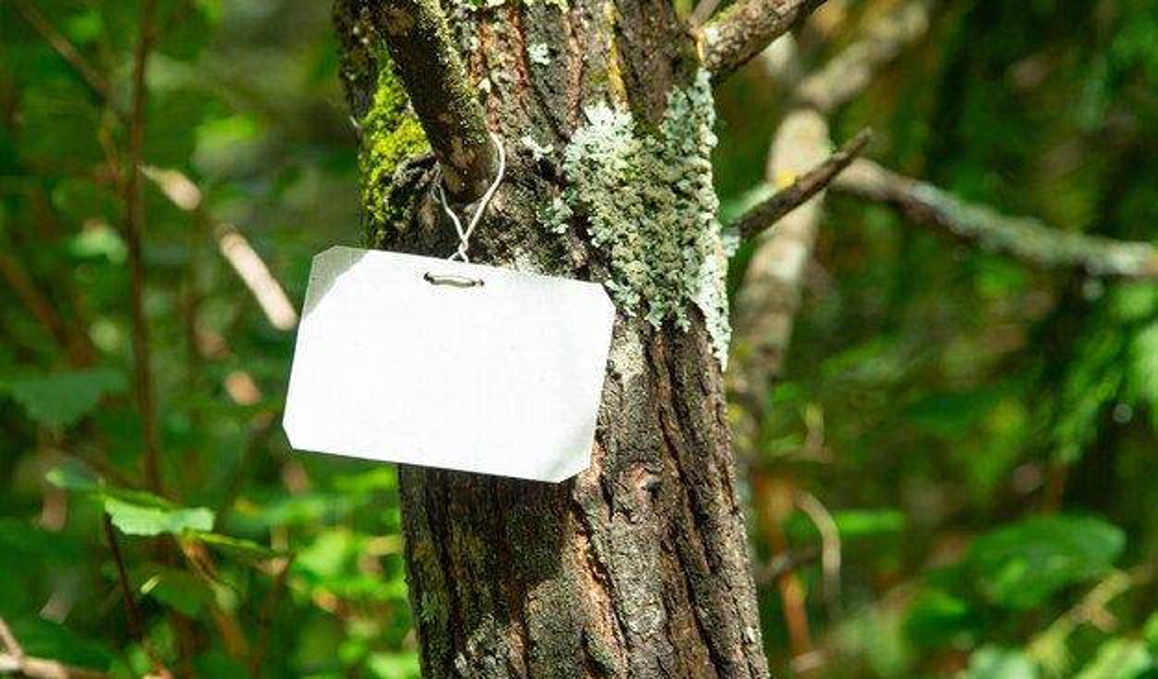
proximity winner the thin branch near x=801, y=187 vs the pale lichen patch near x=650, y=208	the pale lichen patch
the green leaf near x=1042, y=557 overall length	7 cm
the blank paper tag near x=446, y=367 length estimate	9 cm
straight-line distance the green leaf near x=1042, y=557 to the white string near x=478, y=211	42 cm
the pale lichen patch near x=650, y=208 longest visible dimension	8 cm
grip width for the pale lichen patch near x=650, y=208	5 cm
